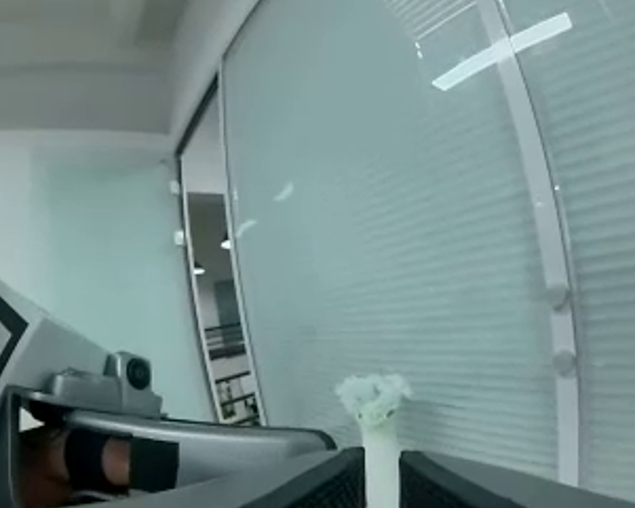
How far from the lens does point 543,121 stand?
387mm

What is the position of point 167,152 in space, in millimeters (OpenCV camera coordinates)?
(-958, -644, 1980)

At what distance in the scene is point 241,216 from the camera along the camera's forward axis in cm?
116.8

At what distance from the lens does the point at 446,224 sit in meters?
0.524

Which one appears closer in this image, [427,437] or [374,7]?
[427,437]

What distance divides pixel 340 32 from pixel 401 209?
0.503 m

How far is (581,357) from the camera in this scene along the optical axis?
335mm

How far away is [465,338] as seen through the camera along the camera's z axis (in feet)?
1.629

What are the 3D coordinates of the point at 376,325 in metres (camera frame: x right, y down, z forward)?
(0.125, 0.155, 0.665)

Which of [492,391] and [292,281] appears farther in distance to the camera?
[292,281]

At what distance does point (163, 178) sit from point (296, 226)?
1.438m

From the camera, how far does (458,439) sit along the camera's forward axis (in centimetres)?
50.2

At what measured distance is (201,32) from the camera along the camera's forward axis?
61.55 inches

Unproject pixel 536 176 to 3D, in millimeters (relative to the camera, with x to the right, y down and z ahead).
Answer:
(305, -119, 382)

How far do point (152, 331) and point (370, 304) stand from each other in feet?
4.888

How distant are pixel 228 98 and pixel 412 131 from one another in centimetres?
96.2

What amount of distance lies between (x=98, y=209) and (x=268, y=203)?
127.0cm

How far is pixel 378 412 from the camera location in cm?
46.7

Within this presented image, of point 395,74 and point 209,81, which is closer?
point 395,74

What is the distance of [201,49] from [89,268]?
1271 millimetres

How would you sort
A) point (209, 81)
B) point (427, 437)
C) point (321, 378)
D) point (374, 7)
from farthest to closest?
point (209, 81) → point (321, 378) → point (374, 7) → point (427, 437)

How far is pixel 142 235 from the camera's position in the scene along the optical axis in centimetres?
180.3

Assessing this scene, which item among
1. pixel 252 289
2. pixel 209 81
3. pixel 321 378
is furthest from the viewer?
pixel 209 81
